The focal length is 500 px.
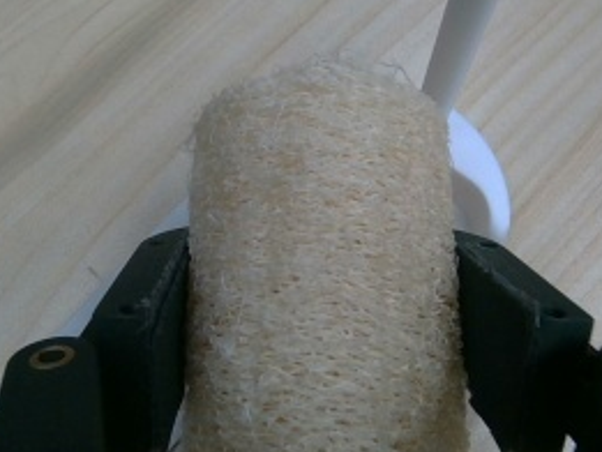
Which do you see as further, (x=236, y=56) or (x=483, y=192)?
(x=236, y=56)

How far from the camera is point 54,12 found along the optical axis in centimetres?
15.7

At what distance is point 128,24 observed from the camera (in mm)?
155

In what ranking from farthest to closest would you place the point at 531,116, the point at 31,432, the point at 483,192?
the point at 531,116, the point at 483,192, the point at 31,432

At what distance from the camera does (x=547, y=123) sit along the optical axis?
0.139 m

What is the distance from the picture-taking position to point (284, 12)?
0.154 metres

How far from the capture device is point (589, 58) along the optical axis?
0.145m

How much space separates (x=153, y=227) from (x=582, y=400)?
103 mm

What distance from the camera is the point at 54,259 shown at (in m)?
0.130

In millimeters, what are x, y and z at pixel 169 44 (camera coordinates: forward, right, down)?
(152, -40, -55)

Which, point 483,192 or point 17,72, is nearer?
point 483,192

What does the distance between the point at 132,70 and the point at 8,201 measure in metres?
0.053

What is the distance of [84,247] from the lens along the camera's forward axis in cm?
13.1

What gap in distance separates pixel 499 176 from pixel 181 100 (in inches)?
3.49

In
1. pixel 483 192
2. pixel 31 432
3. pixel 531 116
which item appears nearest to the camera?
pixel 31 432

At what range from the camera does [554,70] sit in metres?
0.144

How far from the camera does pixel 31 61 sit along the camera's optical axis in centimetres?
15.2

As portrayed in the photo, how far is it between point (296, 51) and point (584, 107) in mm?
81

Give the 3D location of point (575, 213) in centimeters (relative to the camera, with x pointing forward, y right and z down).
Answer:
(13.0, 6.9, -0.3)

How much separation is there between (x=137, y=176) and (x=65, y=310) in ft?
0.133

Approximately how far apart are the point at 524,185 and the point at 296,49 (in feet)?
0.244

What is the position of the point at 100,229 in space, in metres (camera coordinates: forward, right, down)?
(0.133, -0.054, 0.001)

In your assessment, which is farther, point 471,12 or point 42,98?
point 42,98
